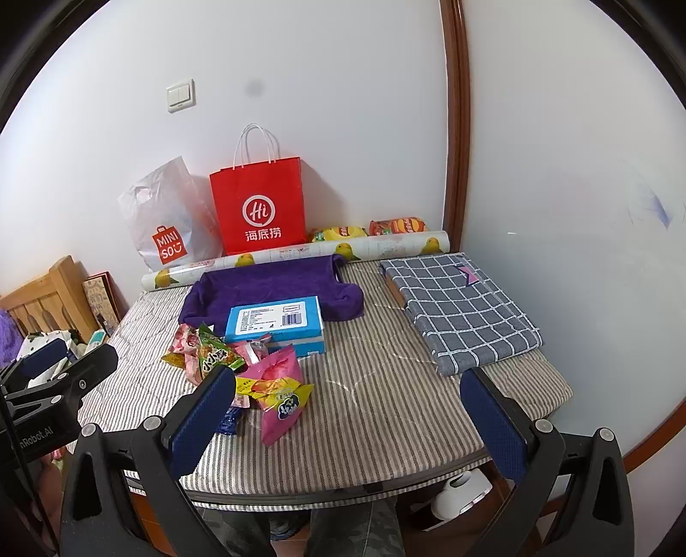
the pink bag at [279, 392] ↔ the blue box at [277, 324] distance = 5.2 inches
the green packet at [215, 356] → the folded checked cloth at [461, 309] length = 16.8 inches
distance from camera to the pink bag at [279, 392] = 11.3 inches
